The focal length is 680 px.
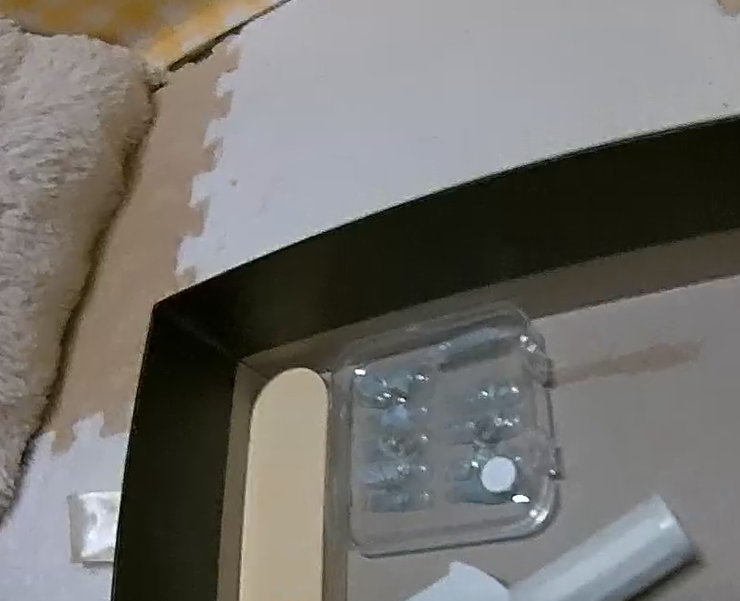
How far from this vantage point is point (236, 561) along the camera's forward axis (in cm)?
20.7

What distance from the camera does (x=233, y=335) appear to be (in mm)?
233

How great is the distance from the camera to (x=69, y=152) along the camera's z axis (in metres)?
0.37

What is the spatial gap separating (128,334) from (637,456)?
0.26 m

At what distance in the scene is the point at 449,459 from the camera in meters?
0.21

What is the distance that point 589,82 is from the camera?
26.4 cm

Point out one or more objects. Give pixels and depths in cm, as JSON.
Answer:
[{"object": "blister pack", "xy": [451, 441], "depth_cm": 20.9}, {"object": "foam mat", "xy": [505, 69], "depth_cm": 29.2}, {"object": "wooden stick", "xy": [278, 540], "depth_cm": 20.6}]

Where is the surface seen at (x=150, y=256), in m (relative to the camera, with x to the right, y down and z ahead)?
(-0.123, -0.028, 0.367)

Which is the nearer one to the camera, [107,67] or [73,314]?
[73,314]

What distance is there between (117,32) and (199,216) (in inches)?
8.63

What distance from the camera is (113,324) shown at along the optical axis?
35.6 cm

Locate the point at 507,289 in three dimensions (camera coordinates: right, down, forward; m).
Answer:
(0.042, -0.004, 0.206)

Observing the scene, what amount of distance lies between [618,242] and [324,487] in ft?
0.39

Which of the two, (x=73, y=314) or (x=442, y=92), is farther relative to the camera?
(x=73, y=314)

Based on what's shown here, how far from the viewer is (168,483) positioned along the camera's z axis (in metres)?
0.20

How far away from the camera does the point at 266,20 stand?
448 mm

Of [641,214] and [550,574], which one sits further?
[641,214]

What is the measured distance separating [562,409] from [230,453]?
4.41 inches
